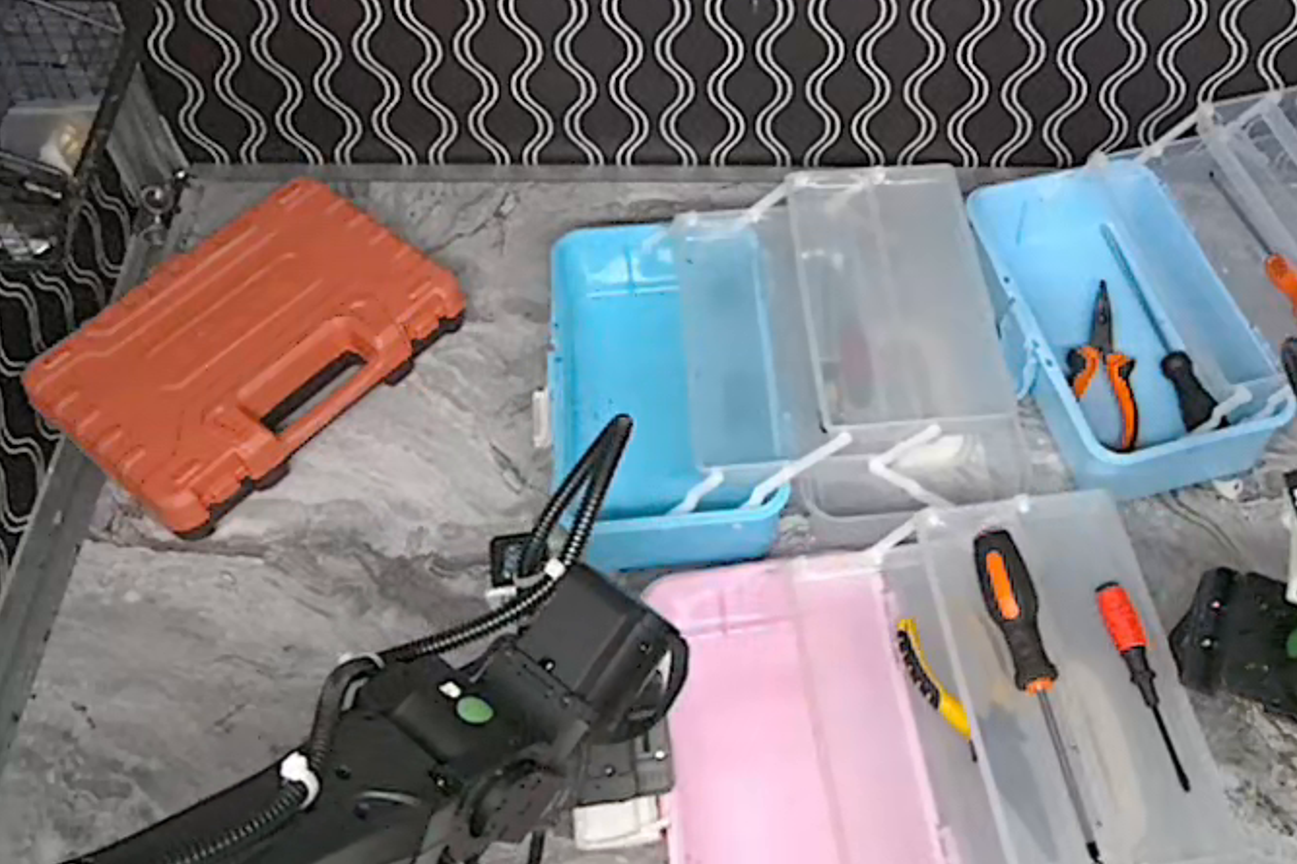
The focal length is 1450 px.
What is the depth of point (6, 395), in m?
1.027
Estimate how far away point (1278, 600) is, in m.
0.766
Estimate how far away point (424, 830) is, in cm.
57.5
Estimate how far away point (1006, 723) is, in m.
0.839
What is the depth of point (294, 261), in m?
1.106
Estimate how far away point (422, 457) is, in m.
1.056
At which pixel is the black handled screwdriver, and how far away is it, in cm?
(1195, 402), 104.1 cm
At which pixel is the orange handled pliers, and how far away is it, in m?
(1105, 352), 1.095 m
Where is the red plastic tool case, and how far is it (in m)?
(199, 385), 1.028 m
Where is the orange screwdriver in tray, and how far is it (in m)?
(1286, 278), 1.035 m
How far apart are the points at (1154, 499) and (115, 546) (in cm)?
72.7
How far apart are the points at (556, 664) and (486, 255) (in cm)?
57.1
